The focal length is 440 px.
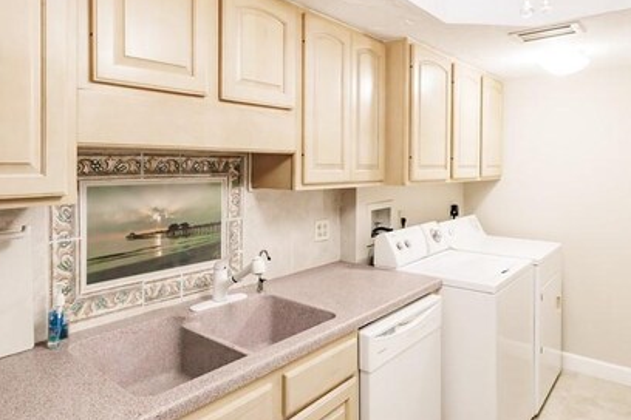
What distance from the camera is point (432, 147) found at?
2.48m

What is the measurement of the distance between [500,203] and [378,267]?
1.56m

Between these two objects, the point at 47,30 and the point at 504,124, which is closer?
the point at 47,30

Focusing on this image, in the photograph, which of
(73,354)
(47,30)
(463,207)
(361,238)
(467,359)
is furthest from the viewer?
(463,207)

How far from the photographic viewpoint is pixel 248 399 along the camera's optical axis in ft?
4.27

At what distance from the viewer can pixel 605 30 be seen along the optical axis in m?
2.05

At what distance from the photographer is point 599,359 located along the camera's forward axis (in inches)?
123

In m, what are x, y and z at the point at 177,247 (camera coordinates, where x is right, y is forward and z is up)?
(-0.56, 1.82, -0.15)

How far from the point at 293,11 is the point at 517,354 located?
6.55ft

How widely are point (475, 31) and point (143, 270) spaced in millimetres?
1889

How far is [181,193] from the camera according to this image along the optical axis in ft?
5.94

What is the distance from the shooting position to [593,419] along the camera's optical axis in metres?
2.67

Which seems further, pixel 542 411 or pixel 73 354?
pixel 542 411

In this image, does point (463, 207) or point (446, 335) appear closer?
point (446, 335)

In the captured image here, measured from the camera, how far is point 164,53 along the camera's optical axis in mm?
1312

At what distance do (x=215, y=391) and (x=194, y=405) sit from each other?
0.21 ft

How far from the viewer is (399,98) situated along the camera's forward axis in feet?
7.46

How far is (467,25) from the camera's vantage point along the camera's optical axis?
2020 mm

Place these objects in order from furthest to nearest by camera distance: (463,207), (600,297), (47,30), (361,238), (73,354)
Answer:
(463,207), (600,297), (361,238), (73,354), (47,30)

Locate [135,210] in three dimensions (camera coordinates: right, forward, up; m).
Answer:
(-0.67, 1.67, 0.00)

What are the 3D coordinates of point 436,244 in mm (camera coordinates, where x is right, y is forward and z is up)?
(753, 2755, -204)

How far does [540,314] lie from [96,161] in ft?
8.09

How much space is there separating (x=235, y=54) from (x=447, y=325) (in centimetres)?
160
